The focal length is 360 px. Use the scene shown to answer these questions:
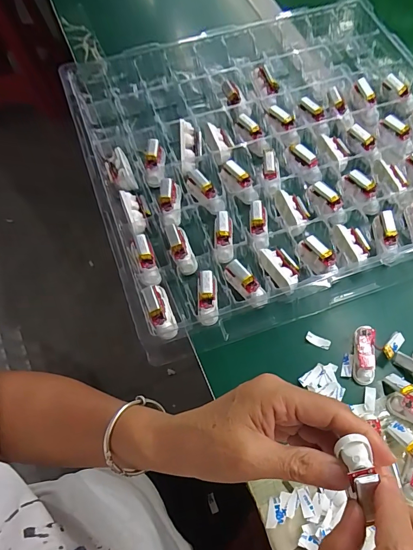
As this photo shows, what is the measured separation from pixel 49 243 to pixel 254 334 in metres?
1.31

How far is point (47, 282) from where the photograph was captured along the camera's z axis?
5.056 feet

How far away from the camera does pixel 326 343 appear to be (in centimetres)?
36.1

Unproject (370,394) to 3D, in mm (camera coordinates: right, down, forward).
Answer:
(164, 119, 324)

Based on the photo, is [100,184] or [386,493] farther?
[100,184]

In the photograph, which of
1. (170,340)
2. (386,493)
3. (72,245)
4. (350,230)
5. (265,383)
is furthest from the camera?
(72,245)

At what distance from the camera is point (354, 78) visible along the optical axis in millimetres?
569

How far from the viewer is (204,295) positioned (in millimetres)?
390

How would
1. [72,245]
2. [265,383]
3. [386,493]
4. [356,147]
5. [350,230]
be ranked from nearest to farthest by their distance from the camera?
[386,493] → [265,383] → [350,230] → [356,147] → [72,245]

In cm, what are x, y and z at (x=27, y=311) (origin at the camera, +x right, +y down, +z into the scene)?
(-66.2, 18.1, 154.0)

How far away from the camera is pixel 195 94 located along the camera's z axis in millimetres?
632

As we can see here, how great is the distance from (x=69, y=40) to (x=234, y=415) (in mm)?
721

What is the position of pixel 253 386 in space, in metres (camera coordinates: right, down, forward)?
(0.029, 0.070, 0.210)

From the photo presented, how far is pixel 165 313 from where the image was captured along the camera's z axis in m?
0.39

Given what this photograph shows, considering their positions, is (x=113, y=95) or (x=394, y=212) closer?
(x=394, y=212)

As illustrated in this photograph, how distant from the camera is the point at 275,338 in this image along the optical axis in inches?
14.85

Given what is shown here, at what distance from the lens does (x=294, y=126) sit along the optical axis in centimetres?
53.3

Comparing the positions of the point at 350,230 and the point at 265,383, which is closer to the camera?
the point at 265,383

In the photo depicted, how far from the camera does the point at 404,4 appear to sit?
1.01 meters

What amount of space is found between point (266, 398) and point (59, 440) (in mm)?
181

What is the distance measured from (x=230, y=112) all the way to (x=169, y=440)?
455 mm

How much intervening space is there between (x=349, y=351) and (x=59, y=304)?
1.38 m

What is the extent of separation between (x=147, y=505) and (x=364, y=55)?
0.70m
